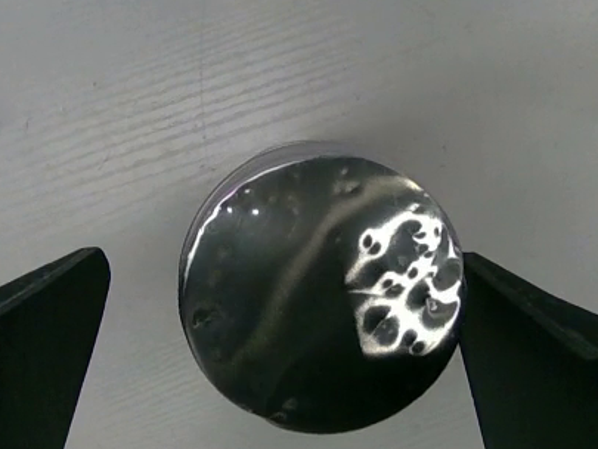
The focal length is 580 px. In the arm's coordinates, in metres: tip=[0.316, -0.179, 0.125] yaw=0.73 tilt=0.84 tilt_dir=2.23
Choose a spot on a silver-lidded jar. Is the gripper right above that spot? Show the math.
Silver-lidded jar: pixel (324, 290)
Spot straight below the gripper: (278, 262)
Error right in the image ≈ 0.007 m
Error up in the image ≈ 0.000 m
Image right, in the arm's axes = (cos(yaw), sin(yaw)) = (cos(0.73), sin(0.73)) = (0.745, 0.667)
Image up, in the arm's axes = (-sin(yaw), cos(yaw)) = (-0.667, 0.745)
Move = error right * image right + error up * image up = 0.007 * (0.745, 0.667) + 0.000 * (-0.667, 0.745) = (0.005, 0.005) m
Goal = tip + move = (0.316, -0.179) + (0.005, 0.005) = (0.321, -0.174) m
Length of the move = sqrt(0.005^2 + 0.005^2) = 0.007 m
Lined up (within 0.02 m)? 0.007 < 0.02, so yes
